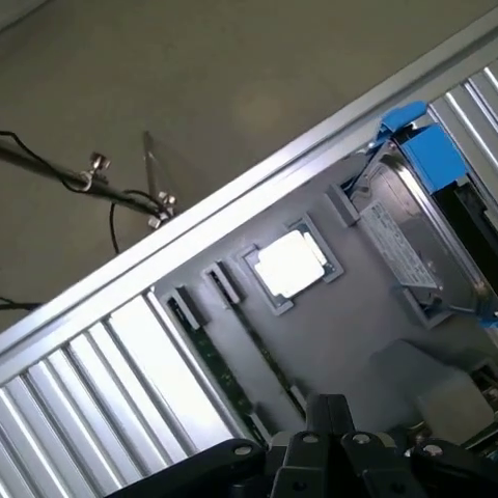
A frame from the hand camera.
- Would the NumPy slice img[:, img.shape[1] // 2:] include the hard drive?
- yes
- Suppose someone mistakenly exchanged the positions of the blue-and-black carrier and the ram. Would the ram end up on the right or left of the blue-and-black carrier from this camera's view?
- right
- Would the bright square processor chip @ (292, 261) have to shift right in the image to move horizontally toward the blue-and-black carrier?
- yes
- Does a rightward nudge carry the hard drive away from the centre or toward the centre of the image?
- away from the centre
